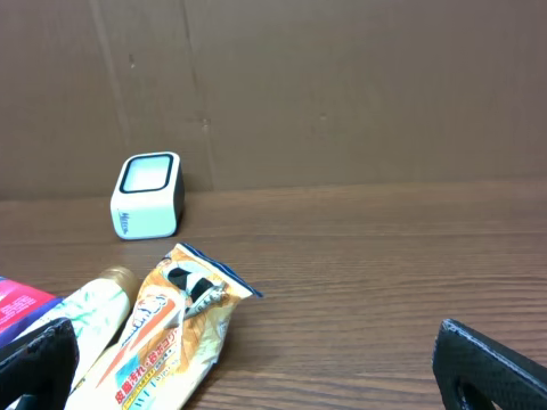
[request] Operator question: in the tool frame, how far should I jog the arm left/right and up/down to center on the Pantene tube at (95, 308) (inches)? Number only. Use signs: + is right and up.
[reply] -5.7, -6.1
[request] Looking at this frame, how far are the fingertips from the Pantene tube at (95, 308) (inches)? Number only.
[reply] 11.3
